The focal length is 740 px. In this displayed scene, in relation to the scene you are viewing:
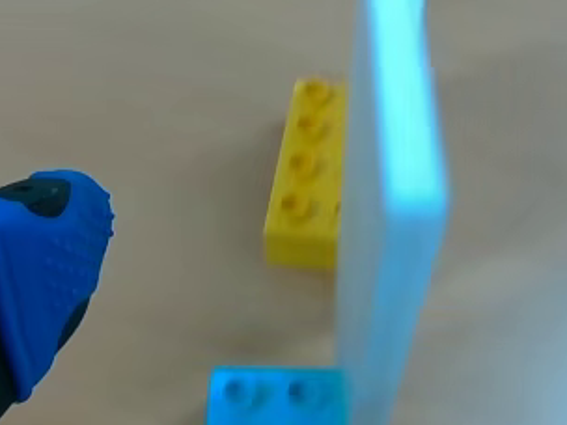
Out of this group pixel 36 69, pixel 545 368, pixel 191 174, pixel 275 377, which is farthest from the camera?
pixel 36 69

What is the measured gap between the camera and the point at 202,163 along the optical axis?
26.1cm

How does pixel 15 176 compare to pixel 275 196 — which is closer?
pixel 275 196

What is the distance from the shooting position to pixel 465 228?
24.5 centimetres

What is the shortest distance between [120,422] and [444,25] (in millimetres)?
200

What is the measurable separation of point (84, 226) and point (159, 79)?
185 mm

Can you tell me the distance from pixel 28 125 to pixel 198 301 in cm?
9.9

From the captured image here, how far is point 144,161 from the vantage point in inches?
10.33

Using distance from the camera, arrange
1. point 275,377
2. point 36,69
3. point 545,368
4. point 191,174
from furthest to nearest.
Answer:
point 36,69 > point 191,174 > point 545,368 > point 275,377

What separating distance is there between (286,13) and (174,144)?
0.269 feet

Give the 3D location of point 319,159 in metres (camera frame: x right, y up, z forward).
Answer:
(0.012, 0.017, 0.235)

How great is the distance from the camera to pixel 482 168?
259 millimetres

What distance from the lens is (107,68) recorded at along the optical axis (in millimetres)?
289

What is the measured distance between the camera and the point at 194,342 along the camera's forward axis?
22.4 centimetres

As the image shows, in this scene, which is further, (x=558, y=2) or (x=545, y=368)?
(x=558, y=2)

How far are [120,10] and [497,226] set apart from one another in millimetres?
178

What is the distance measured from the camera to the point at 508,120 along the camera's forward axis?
0.893ft

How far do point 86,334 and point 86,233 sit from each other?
12.3 cm

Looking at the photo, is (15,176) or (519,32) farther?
(519,32)

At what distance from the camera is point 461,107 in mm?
276

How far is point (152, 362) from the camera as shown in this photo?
0.220 metres

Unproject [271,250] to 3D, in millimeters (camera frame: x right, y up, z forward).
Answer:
(-4, -12, 232)

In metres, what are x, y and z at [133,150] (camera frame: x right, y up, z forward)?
(-0.054, 0.023, 0.265)
